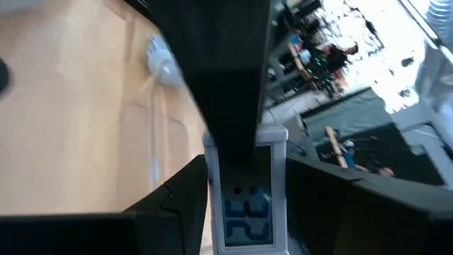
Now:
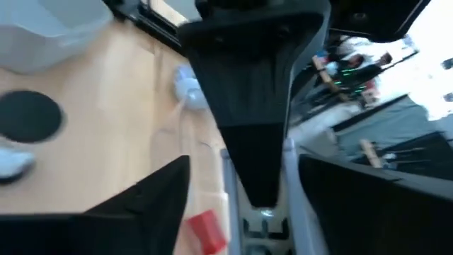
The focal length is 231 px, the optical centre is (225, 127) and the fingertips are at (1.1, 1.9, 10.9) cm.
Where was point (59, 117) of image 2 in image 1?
[6, 73]
